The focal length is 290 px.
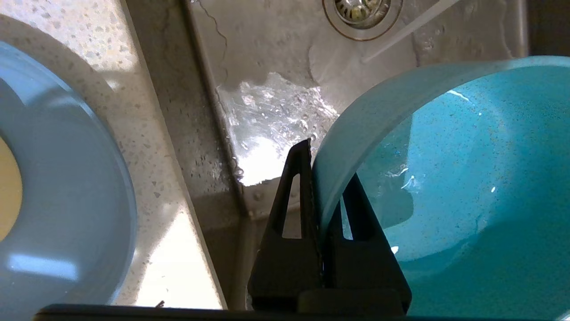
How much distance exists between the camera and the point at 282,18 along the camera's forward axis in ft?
1.275

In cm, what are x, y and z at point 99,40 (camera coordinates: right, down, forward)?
(-11.0, -7.3, 16.7)

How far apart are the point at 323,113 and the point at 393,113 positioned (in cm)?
35.1

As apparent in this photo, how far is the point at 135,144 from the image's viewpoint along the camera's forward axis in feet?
0.598

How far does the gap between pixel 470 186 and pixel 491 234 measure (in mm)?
24

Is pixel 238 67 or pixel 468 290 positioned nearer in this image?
pixel 468 290

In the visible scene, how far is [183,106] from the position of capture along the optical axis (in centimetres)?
24.8

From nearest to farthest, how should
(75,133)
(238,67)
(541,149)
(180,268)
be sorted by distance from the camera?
(541,149) → (75,133) → (180,268) → (238,67)

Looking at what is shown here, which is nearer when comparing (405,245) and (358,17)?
(405,245)

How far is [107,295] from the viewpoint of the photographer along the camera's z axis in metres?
0.169

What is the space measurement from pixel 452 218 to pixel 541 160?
0.044m

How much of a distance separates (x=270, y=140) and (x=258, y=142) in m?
0.017

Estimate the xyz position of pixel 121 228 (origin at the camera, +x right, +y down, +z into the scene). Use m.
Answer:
(-0.100, 0.037, 0.172)

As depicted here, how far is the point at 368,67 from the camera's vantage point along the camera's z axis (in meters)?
0.416

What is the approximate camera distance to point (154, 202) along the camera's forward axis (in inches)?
7.61

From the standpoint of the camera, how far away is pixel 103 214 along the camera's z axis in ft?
0.578

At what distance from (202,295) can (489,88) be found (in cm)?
21.8

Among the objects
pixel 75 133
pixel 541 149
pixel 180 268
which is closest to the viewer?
pixel 541 149

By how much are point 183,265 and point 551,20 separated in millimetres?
542

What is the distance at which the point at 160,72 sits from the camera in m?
0.205

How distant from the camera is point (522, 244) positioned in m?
0.125

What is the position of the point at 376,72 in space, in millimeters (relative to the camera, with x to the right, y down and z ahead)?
(130, -136, 420)

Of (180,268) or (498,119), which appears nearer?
(498,119)
